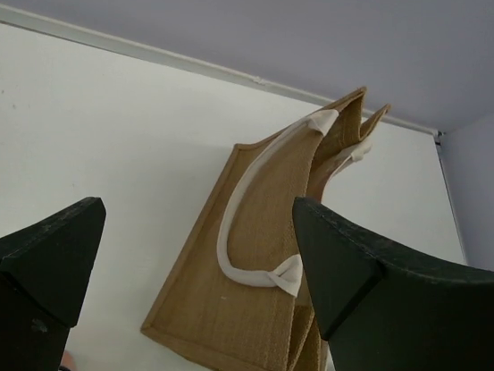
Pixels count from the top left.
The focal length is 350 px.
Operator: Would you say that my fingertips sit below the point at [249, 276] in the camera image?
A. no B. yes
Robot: A. no
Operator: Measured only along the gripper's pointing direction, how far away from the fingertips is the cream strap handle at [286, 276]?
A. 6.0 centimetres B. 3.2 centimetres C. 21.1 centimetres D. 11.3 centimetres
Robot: B. 3.2 centimetres
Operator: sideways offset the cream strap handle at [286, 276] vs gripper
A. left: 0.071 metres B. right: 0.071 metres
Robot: B. right: 0.071 metres
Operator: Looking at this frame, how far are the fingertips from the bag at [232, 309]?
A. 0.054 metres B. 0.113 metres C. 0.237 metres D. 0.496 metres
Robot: C. 0.237 metres
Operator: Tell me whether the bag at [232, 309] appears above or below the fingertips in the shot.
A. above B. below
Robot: B. below
